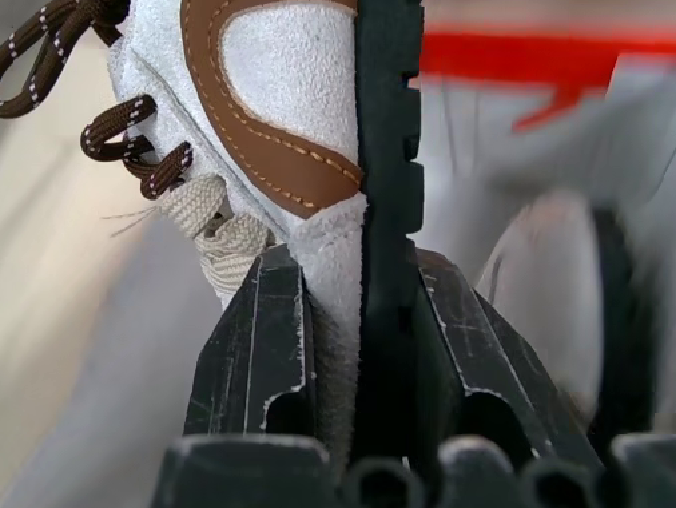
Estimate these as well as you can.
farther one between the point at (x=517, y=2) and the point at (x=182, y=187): The point at (x=517, y=2).
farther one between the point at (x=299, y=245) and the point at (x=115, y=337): The point at (x=115, y=337).
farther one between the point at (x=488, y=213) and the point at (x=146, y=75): The point at (x=488, y=213).
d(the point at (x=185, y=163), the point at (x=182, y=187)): 5 mm.
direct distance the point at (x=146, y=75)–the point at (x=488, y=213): 151 mm.
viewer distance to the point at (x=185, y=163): 104 mm.
